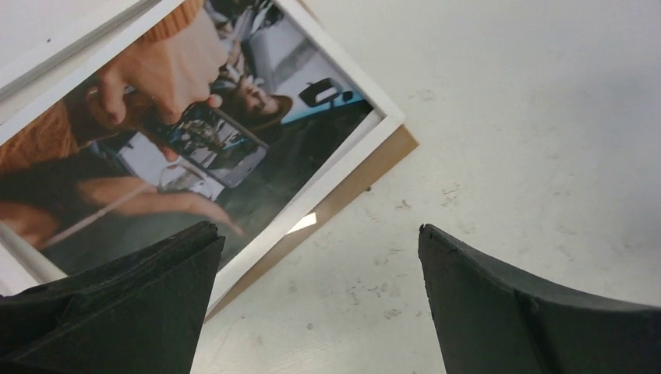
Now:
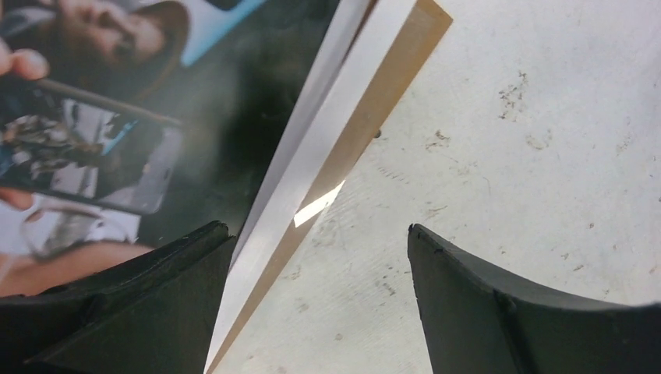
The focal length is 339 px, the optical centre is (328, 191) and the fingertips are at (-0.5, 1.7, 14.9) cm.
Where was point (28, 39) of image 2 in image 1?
[220, 91]
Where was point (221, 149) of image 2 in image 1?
[283, 167]
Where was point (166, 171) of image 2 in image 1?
[250, 167]
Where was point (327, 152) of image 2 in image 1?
[335, 185]
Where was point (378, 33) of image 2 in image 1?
[375, 136]
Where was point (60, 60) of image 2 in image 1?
[228, 103]
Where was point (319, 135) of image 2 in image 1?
[333, 175]
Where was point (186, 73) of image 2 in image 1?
[280, 126]
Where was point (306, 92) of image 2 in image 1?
[335, 154]
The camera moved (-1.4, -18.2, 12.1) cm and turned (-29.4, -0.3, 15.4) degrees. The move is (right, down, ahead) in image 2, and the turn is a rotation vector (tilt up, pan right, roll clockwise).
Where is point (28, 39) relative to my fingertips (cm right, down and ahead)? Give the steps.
Same point in image 1: (220, 91)
Lens distortion: small
Without the rotation = (220, 91) rotated by (29.4, 0.3, -15.4) degrees = (128, -103)
Shift in y = -103 - 39 = -142 px
Pixels from centre = -103 - 191 = -294 px
Depth = (focal length · move down - pixels from centre · move ahead) / shift = (339 · (-18.2) - (-294) · 12.1) / (-142) = (-6169.8 - (-3557.4)) / (-142) = -2612.4 / (-142) = 18.4 cm
Right of the camera ≈ -16.6 cm
Down from the camera ≈ -8.4 cm
From the fingertips = (right, down, depth) - fingertips = (-16.6, -8.4, 18.4) - (-0.5, 1.7, 14.9) = (-16.1, -10.1, 3.5) cm
If I closed now, would that point be between the fingertips? no
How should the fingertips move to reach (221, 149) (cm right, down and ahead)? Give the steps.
Same point in image 1: (283, 167)
Lens distortion: small
Without the rotation = (283, 167) rotated by (29.4, 0.3, -15.4) degrees = (245, -14)
Shift in y = -14 - 149 = -163 px
Pixels from centre = -14 - 191 = -205 px
Depth = (focal length · move down - pixels from centre · move ahead) / shift = (339 · (-18.2) - (-205) · 12.1) / (-163) = (-6169.8 - (-2480.5)) / (-163) = -3689.3 / (-163) = 22.6 cm
Right of the camera = (x - centre x) · depth / focal length = (221 - 328) · 22.6 / 339 = -7.1 cm
Down from the camera = (y - centre y) · depth / focal length = (149 - 191) · 22.6 / 339 = -2.8 cm
From the fingertips = (right, down, depth) - fingertips = (-7.1, -2.8, 22.6) - (-0.5, 1.7, 14.9) = (-6.6, -4.5, 7.7) cm
If I closed now, would that point be between the fingertips? no
